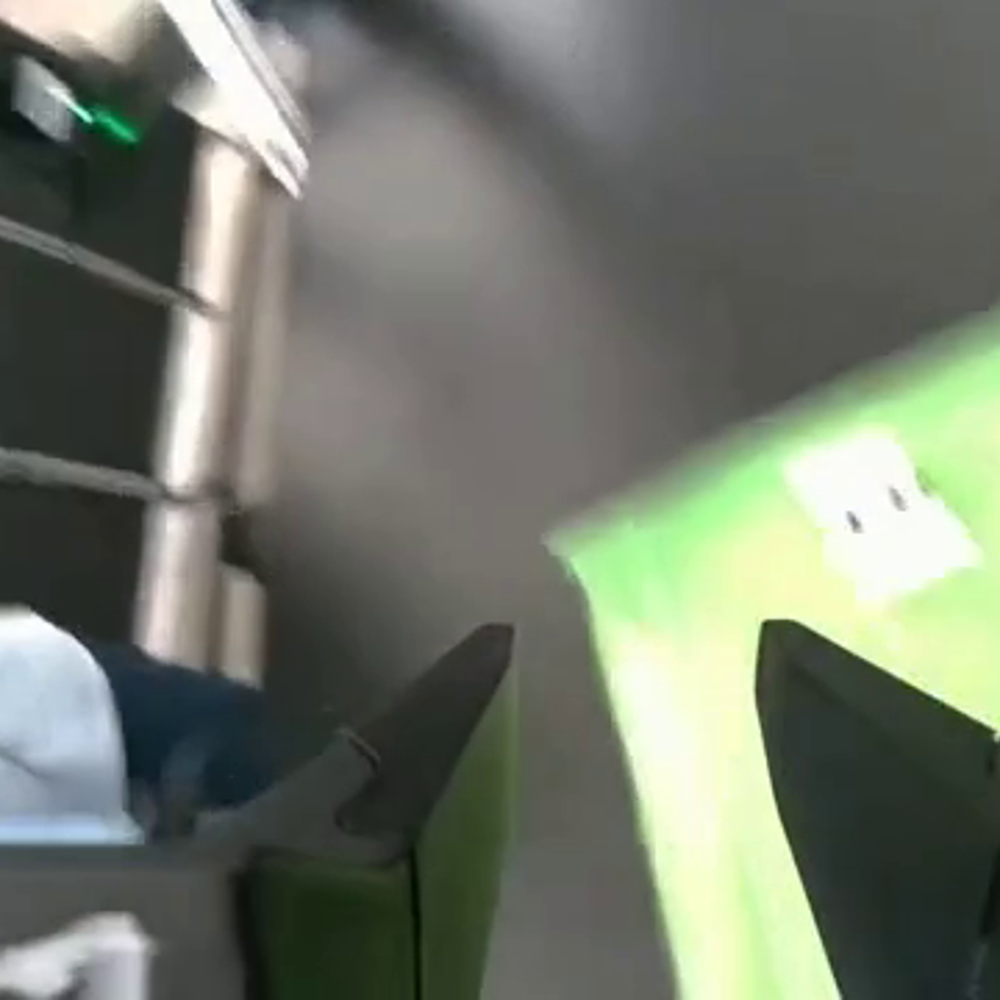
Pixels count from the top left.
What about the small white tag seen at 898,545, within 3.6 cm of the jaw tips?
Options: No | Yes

No

